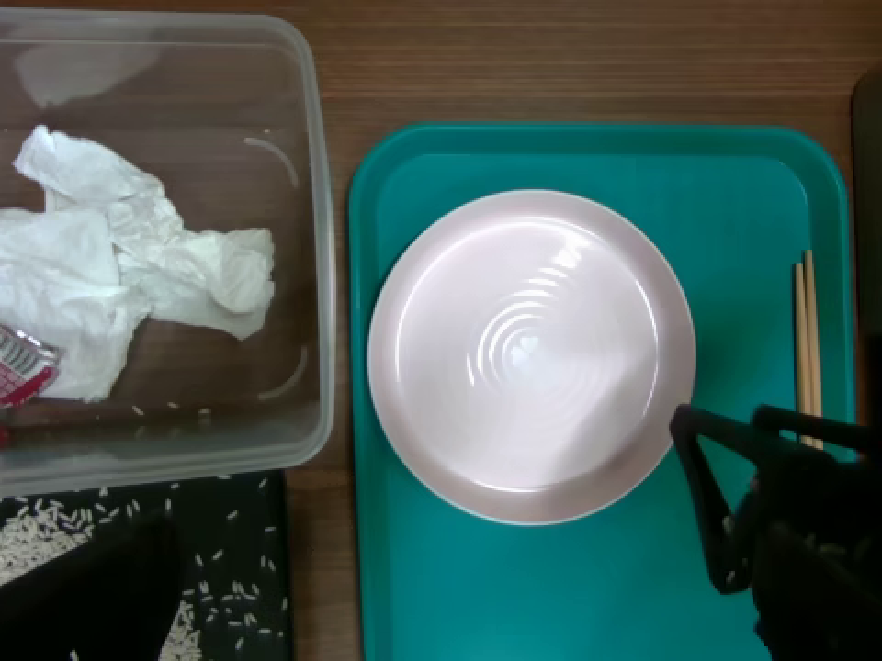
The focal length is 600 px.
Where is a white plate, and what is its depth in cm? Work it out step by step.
Location: (533, 333)
Opposite edges: (531, 191), (531, 524)
Span in the image = 524 - 191 = 333 px
Physical span ≈ 18.7 cm
Depth = focal length × physical span / span in the image = 600 × 18.7 / 333 = 33.7 cm
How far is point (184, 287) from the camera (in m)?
0.310
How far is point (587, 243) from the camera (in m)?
0.344
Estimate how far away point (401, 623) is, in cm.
34.1
